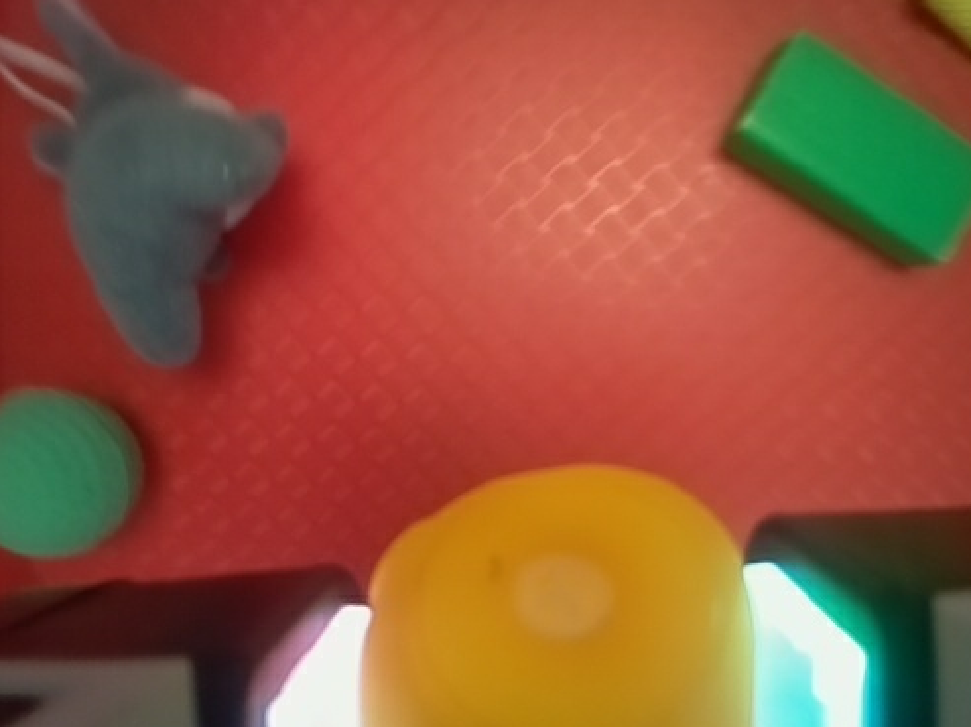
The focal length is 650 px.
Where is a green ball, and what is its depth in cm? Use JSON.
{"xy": [50, 471], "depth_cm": 15.1}
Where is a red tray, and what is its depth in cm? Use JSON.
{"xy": [509, 264], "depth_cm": 16.8}
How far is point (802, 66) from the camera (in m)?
0.153
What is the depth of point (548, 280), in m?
0.169
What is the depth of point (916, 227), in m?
0.158
